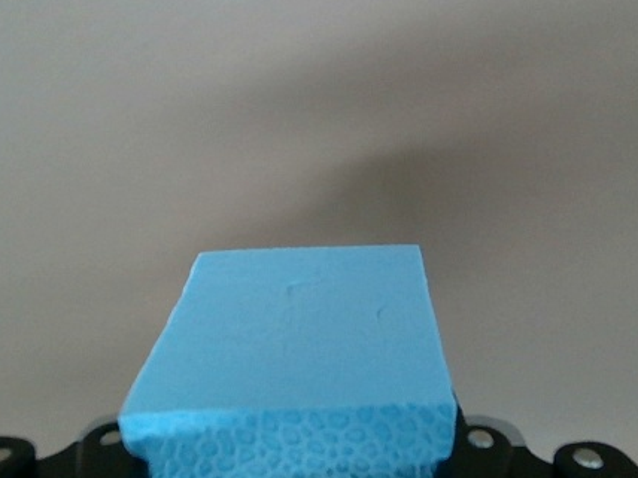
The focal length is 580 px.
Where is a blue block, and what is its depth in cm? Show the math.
Position in the image: (292, 390)
Opposite edges: (134, 383), (450, 377)
Size in pixels = √((450 − 134)² + (383 − 377)²) = 316 px
True size ≈ 6.1 cm
Distance from the camera = focal length × true size / size in pixels = 580 × 6.1 / 316 = 11.2 cm
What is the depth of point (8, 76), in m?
0.305
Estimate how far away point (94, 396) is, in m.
0.374
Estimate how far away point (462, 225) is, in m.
0.335
